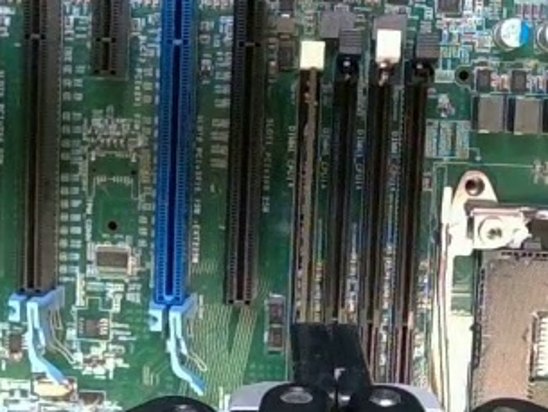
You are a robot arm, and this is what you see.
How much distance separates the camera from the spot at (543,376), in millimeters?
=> 217 mm
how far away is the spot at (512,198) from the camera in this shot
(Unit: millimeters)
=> 211 mm
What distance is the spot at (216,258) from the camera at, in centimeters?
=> 21.6 cm
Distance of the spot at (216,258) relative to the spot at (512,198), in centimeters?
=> 9.0 cm
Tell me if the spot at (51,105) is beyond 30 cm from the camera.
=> Nope
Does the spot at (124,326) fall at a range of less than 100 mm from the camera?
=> Nope
